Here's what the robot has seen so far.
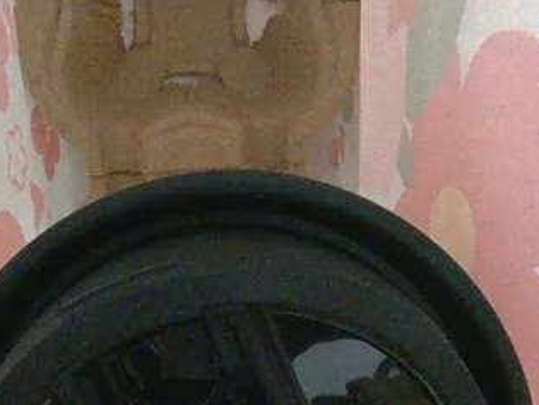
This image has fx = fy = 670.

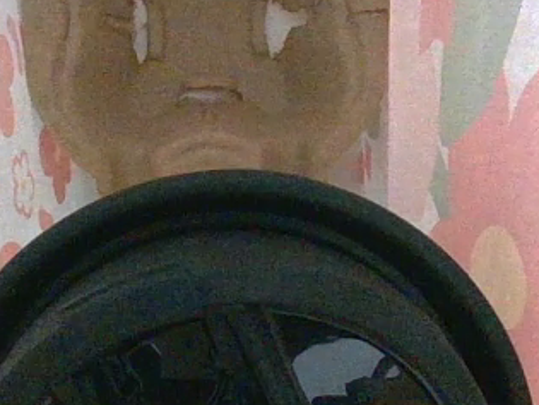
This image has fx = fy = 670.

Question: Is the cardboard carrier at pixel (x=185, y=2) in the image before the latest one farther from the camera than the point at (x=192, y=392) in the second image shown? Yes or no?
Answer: Yes

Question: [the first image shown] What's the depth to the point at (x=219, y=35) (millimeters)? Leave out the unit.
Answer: 259

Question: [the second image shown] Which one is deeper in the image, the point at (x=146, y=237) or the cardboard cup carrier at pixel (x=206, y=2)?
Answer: cardboard cup carrier at pixel (x=206, y=2)

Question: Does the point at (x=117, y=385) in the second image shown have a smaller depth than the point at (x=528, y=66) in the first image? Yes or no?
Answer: Yes

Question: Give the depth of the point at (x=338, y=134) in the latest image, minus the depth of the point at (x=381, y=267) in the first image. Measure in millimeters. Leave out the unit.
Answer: 119

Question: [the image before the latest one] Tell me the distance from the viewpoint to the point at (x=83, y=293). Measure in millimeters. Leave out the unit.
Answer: 78

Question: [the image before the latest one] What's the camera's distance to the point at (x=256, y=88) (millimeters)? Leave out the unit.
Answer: 259

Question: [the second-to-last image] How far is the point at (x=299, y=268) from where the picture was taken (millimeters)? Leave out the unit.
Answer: 78

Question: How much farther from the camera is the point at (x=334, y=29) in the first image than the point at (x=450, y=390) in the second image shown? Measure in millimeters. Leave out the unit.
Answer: 136

